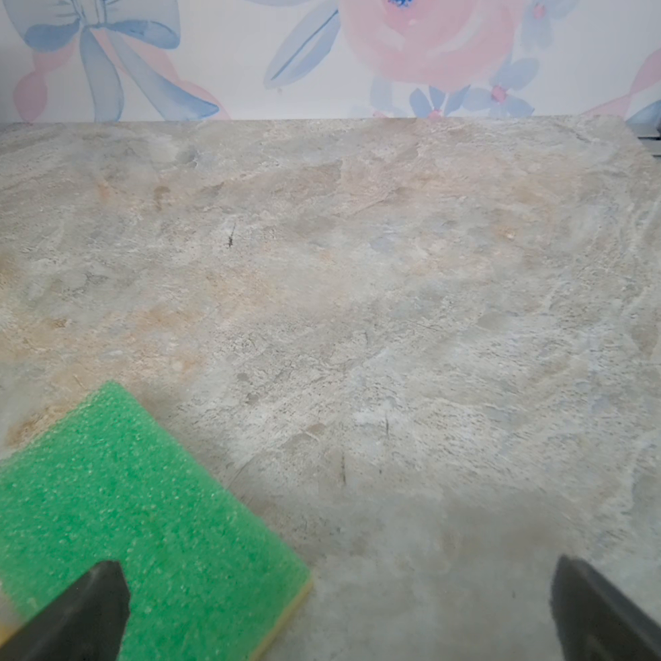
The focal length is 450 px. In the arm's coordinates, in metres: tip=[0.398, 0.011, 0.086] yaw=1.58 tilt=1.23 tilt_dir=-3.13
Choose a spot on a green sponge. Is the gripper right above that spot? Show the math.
Green sponge: pixel (132, 504)
Spot straight below the gripper: (336, 660)
Error right in the picture ≈ -0.073 m
Error up in the picture ≈ 0.042 m
Picture right, in the arm's axes = (cos(yaw), sin(yaw)) = (cos(1.58), sin(1.58)) = (-0.009, 1.000)
Picture up, in the arm's axes = (-sin(yaw), cos(yaw)) = (-1.000, -0.009)
Move = error right × picture right + error up × picture up = -0.073 × (-0.009, 1.000) + 0.042 × (-1.000, -0.009) = (-0.041, -0.073) m
New position = tip + move = (0.398, 0.011) + (-0.041, -0.073) = (0.357, -0.062) m
Length of the move = √((-0.041)² + (-0.073)²) = 0.084 m
Lined up (within 0.02 m)? 0.084 ≥ 0.02, so no
